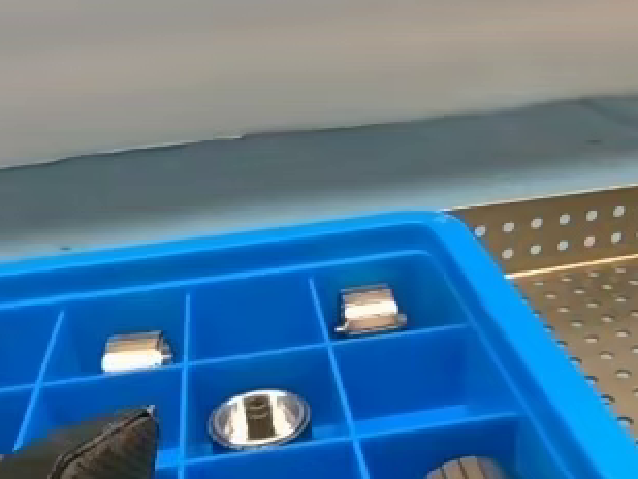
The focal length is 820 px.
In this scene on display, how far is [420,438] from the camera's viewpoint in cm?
24.9

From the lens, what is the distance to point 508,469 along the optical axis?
248 millimetres

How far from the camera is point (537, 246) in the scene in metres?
0.478

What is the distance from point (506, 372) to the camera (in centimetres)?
25.7

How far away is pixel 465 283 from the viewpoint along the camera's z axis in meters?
0.296

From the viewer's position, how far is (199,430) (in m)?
0.285

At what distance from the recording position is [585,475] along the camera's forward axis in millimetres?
202

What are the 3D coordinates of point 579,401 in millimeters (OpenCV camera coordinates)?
(74, 46, 221)

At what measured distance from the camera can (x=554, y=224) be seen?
0.481m

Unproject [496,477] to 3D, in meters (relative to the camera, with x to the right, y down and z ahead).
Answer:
(0.054, 0.072, 0.236)

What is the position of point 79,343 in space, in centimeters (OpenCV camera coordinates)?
(-9.6, 4.3, 32.7)

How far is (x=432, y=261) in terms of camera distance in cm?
33.9

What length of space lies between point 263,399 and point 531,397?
9.9cm

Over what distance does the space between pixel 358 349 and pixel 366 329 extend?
1.38 inches
